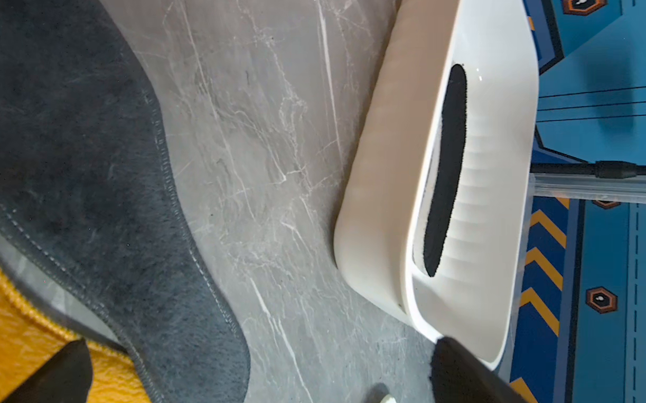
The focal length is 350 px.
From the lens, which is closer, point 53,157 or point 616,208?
point 53,157

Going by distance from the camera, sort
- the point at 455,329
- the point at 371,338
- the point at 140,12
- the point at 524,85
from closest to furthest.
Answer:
the point at 140,12 < the point at 371,338 < the point at 455,329 < the point at 524,85

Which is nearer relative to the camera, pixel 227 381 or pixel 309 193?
pixel 227 381

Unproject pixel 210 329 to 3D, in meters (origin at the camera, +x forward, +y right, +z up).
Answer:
(0.200, -0.064, -0.067)

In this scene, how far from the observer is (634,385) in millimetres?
714

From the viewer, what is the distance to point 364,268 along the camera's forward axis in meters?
0.258

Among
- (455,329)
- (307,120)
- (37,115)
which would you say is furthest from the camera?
(455,329)

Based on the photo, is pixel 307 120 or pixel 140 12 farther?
pixel 307 120

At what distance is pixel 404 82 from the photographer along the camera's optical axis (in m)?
0.287

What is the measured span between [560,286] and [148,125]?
0.870 meters

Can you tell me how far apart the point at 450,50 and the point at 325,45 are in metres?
0.089

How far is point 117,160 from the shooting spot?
0.150 m

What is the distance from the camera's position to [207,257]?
0.664ft

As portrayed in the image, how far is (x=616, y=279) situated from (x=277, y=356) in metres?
0.768

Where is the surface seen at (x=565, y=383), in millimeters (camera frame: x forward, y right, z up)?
(754, 420, -297)

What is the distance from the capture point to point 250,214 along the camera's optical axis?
223 millimetres

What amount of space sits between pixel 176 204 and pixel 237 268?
2.41 inches

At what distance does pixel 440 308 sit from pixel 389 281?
214 millimetres

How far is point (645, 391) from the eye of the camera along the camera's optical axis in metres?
0.705

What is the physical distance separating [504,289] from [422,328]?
0.690 ft

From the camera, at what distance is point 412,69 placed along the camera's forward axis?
28.5 cm

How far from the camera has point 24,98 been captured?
120 millimetres

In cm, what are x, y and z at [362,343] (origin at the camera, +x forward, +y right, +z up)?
(33.6, 3.1, -11.5)
